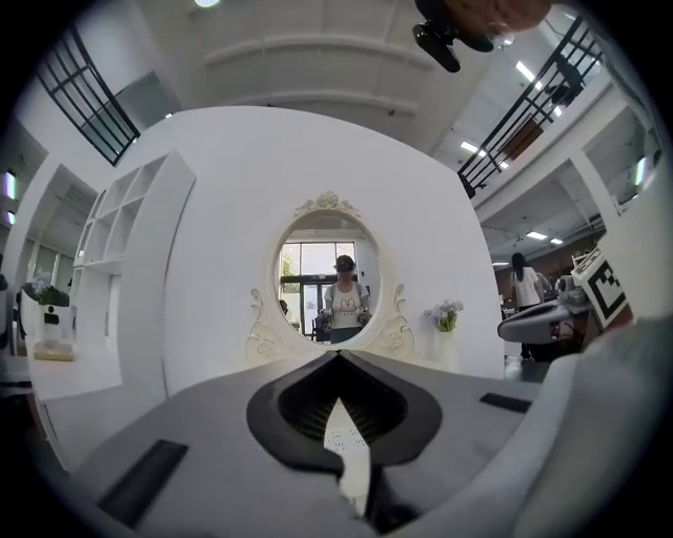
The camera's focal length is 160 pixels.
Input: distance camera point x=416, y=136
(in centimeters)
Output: approx. 358.7 cm
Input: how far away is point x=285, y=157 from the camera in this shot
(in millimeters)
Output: approx. 807 mm
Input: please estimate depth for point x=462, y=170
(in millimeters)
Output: approx. 2757 mm
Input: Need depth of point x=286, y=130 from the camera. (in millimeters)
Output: approx. 898 mm
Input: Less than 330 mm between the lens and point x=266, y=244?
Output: no
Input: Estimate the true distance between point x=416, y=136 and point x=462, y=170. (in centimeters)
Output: approx. 194.4 cm
